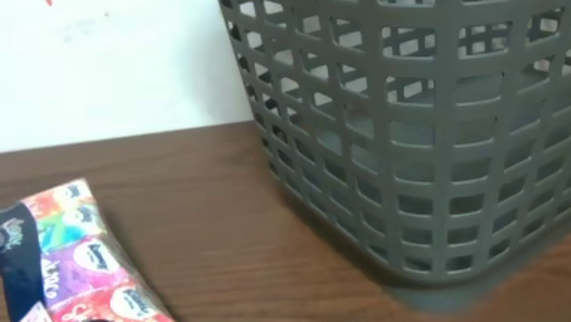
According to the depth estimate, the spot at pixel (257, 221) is 44 cm from the camera.
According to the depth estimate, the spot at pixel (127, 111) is 62 cm from the camera.
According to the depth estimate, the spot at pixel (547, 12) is 22 cm from the camera.
